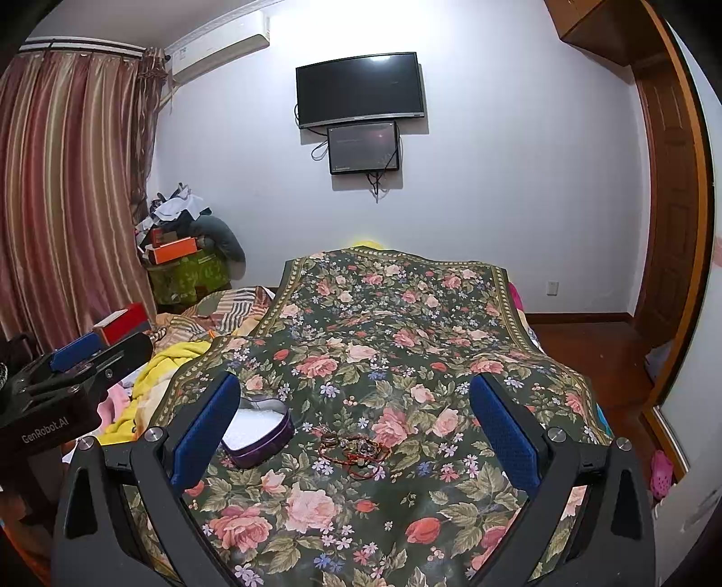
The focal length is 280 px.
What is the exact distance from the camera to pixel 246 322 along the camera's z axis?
31.14 inches

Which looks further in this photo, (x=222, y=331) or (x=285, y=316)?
(x=222, y=331)

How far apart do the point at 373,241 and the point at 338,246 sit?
0.23m

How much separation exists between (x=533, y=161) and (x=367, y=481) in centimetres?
177.0

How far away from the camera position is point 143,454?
5.2 centimetres

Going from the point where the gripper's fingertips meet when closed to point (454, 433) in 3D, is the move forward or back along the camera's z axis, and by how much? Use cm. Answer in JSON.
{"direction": "forward", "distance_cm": 13.1}

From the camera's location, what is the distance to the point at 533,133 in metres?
1.18

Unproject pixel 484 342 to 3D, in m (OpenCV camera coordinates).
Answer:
(0.328, 0.109, 0.629)

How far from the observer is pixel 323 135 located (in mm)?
1474

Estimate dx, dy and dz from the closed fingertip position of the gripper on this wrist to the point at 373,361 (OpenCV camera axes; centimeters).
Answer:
(3.3, 6.3, 30.0)

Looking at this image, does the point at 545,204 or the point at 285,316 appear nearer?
the point at 285,316

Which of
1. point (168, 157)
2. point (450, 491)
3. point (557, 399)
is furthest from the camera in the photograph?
point (168, 157)

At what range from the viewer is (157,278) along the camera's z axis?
1.55 meters

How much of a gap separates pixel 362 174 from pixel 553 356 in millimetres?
1542

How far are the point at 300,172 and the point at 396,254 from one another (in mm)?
988

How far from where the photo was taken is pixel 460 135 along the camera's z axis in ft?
4.29

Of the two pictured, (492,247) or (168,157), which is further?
(168,157)

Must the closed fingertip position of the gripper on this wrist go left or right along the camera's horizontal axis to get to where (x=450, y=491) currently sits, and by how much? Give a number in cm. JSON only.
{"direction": "right", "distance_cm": 8.3}

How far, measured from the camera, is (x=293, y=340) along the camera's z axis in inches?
20.51

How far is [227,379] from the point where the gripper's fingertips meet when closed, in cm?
5.9

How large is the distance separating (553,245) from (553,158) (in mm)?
557

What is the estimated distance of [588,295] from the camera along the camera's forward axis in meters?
1.45

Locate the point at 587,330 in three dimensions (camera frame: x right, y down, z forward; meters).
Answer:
(1.669, 0.224, 1.441)

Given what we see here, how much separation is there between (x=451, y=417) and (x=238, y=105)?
2.09 metres

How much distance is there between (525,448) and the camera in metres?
0.06

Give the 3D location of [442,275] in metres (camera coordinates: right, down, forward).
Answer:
(0.297, -0.076, 0.873)

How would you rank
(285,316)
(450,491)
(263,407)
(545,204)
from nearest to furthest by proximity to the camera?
1. (450,491)
2. (263,407)
3. (285,316)
4. (545,204)
